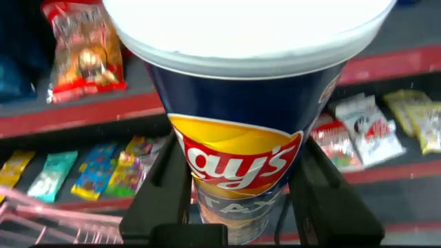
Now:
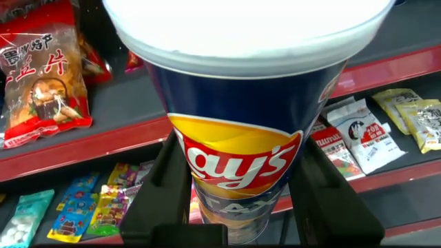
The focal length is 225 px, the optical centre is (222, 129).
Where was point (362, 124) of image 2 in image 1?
[368, 120]
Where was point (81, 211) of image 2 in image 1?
[101, 173]
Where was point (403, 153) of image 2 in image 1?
[404, 151]
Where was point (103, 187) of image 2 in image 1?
[121, 154]
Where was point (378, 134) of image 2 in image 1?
[382, 131]
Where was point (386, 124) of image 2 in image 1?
[392, 122]
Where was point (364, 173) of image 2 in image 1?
[365, 166]
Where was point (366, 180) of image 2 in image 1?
[366, 174]
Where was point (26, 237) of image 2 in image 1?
[52, 189]
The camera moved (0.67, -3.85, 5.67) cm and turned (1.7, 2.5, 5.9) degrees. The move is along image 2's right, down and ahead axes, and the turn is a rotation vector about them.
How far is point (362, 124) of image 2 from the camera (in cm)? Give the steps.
In image 1: (368, 120)
Lens distortion: small
With the camera's turn undone = (368, 120) rotated by (-1.7, -2.5, -5.9) degrees = (353, 113)
Disparity in y = 113 − 124 = -11 px
Pixels from centre = 113 − 129 = -16 px
Depth = (focal length × move down − pixels from centre × move ahead) ÷ disparity = (225 × (-3.85) − (-16) × 5.67) ÷ (-11) = (-866.25 − (-90.72)) ÷ (-11) = -775.53 ÷ (-11) = 70.5 cm
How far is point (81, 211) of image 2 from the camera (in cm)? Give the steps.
In image 1: (101, 173)
Lens distortion: small
With the camera's turn undone = (101, 173) rotated by (-1.7, -2.5, -5.9) degrees = (93, 194)
Disparity in y = 194 − 211 = -17 px
Pixels from centre = 194 − 129 = 65 px
Depth = (focal length × move down − pixels from centre × move ahead) ÷ disparity = (225 × (-3.85) − 65 × 5.67) ÷ (-17) = (-866.25 − 368.55) ÷ (-17) = -1234.8 ÷ (-17) = 72.6 cm
